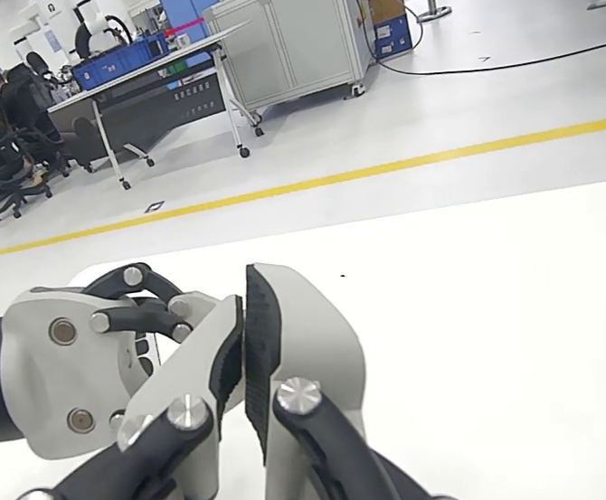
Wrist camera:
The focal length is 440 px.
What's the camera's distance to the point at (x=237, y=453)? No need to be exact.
297 millimeters, roughly.
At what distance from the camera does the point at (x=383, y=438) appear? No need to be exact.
Roughly 282 millimeters.
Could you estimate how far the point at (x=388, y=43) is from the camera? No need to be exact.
Estimated at 3507 millimeters.
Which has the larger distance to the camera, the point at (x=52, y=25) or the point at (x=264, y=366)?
It's the point at (x=52, y=25).
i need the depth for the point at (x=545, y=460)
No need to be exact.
Looks like 248 millimeters.
